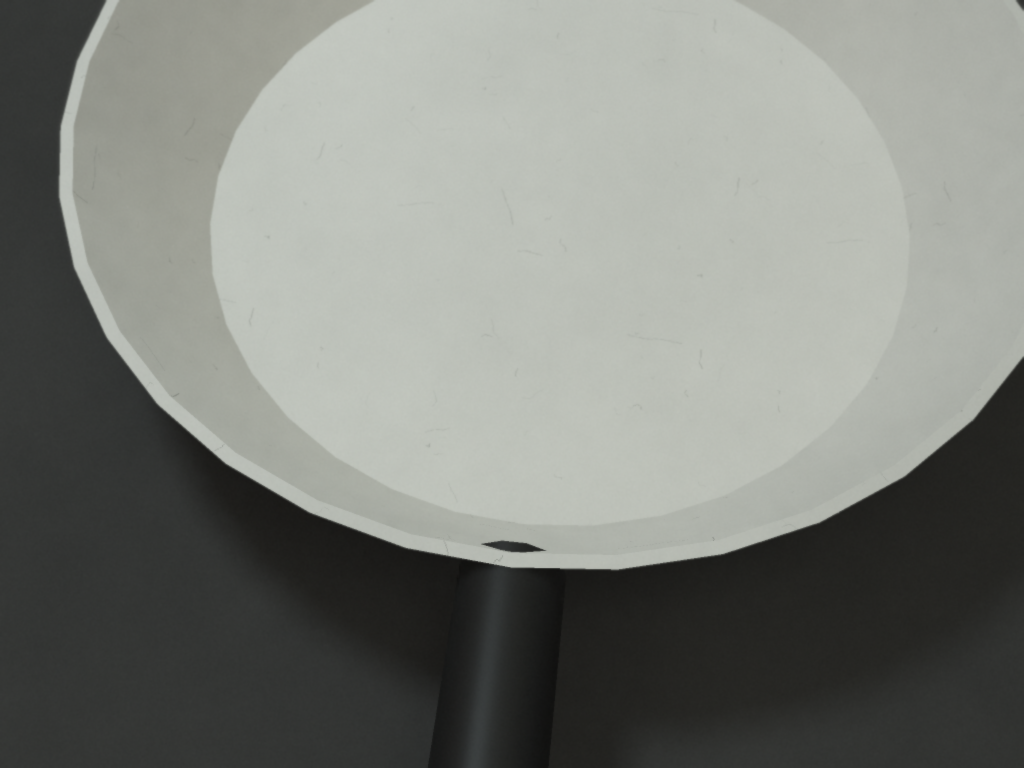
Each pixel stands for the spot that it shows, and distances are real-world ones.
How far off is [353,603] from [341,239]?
3.92 inches

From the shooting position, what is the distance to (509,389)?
31.9 cm

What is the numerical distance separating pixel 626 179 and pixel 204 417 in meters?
0.139

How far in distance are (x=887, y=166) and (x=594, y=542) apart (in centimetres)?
15.0

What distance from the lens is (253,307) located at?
1.084 feet

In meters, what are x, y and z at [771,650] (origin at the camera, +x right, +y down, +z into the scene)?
(0.058, 0.060, 0.290)

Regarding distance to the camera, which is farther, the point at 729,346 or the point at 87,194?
the point at 729,346

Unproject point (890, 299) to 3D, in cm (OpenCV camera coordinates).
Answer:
(9.7, -2.2, 33.2)

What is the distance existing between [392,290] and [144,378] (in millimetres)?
80

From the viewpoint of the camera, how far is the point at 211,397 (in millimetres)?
288

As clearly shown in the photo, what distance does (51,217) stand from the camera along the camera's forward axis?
1.147ft

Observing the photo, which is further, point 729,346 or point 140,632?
point 729,346

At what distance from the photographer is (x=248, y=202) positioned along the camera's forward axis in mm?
347

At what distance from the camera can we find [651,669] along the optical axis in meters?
0.288

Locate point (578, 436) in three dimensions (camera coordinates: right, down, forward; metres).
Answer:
(0.016, 0.013, 0.312)

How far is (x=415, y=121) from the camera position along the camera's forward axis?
36.1 centimetres

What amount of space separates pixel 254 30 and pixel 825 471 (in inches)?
7.87

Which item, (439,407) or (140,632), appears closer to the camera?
(140,632)

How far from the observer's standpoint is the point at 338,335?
1.071 ft

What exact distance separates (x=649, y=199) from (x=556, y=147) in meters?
0.031

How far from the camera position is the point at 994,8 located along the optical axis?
33.0cm
